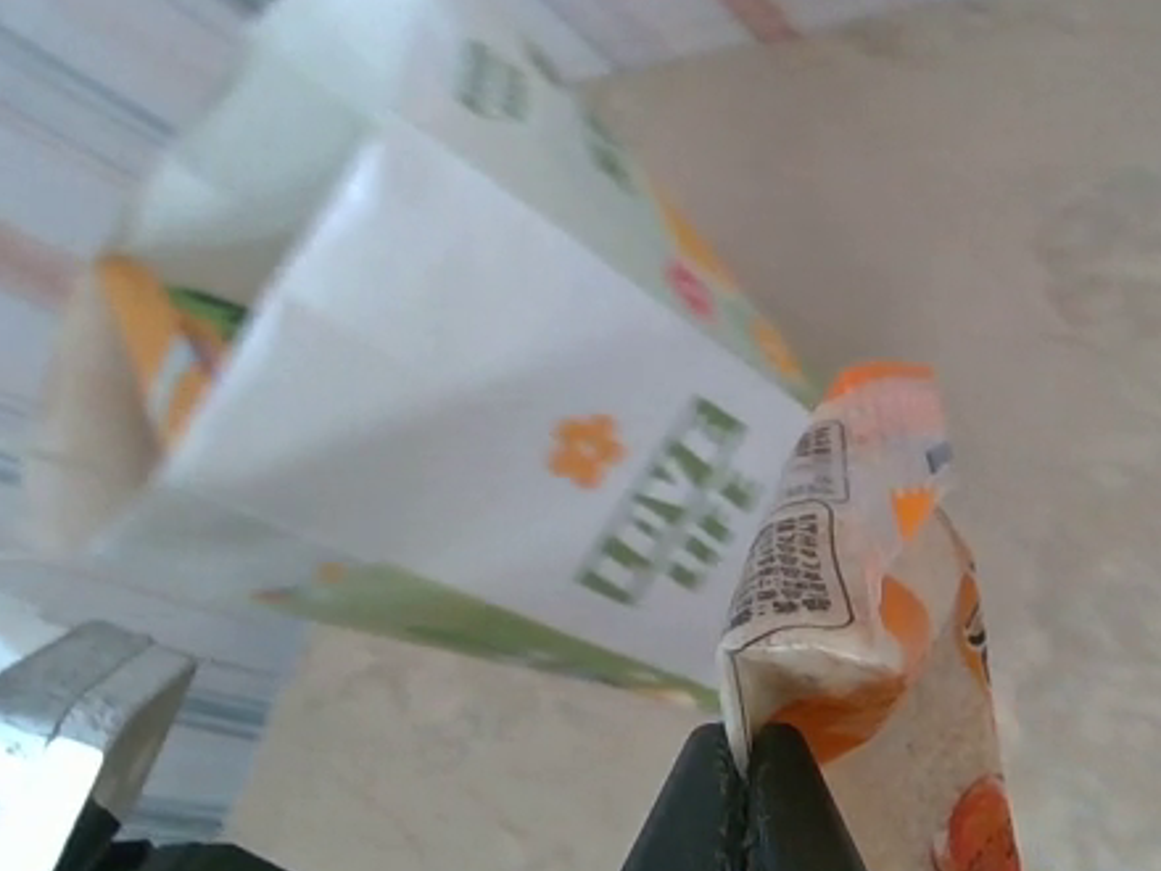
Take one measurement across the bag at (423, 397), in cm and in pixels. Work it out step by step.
Real size ≈ 18.5 cm
Edge pixels: (342, 624), (543, 63)
Size in pixels = sqrt((543 - 342)^2 + (624 - 63)^2) = 596 px
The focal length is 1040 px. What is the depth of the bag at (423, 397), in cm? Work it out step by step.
Distance from the camera = focal length * real size / size in pixels = 1040 * 18.5 / 596 = 32.3 cm
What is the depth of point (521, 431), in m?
0.304
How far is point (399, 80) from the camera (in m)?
0.266
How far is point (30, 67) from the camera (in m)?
0.607
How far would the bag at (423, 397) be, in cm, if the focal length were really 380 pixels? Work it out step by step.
Distance from the camera = focal length * real size / size in pixels = 380 * 18.5 / 596 = 11.8 cm
